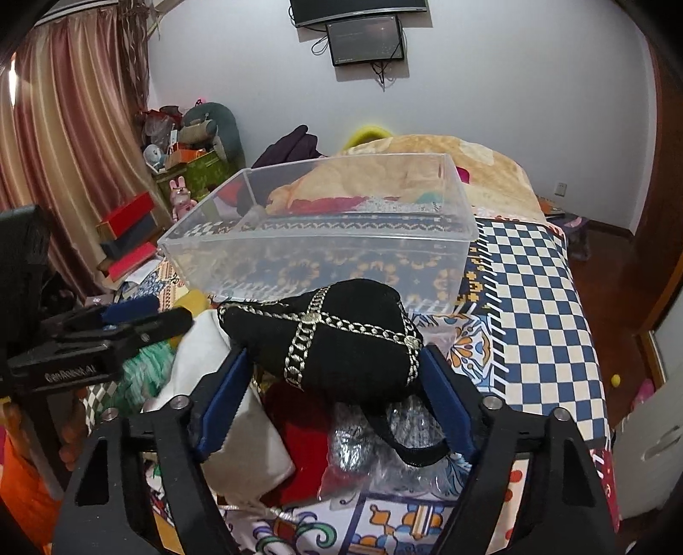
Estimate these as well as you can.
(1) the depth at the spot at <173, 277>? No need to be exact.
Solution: Around 30cm
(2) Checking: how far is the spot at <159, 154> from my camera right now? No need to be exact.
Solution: Around 144cm
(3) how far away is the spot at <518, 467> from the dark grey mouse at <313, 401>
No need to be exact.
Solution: Not in frame
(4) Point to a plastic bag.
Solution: <384, 448>
